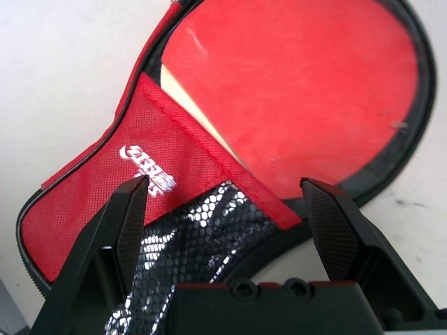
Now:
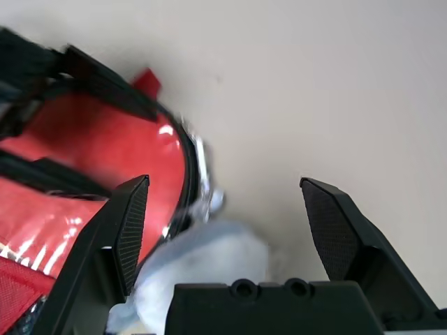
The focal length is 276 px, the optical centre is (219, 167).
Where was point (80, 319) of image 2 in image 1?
on the gripper
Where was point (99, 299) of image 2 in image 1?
on the gripper
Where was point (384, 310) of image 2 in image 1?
on the gripper
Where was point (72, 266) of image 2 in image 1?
on the gripper
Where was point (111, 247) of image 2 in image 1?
on the gripper
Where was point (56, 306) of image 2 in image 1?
on the gripper
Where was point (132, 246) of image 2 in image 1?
on the gripper
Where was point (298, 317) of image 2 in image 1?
on the gripper
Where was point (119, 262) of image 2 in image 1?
on the gripper
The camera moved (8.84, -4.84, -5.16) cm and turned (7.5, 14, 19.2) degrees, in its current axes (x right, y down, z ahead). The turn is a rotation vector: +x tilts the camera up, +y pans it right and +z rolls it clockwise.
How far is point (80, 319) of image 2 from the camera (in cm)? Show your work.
Same point in image 1: it moves with the camera, so can't triangulate
Depth by eye ≈ 6.6 cm
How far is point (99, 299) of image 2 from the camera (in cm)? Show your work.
Same point in image 1: it moves with the camera, so can't triangulate
Depth by eye ≈ 7.9 cm
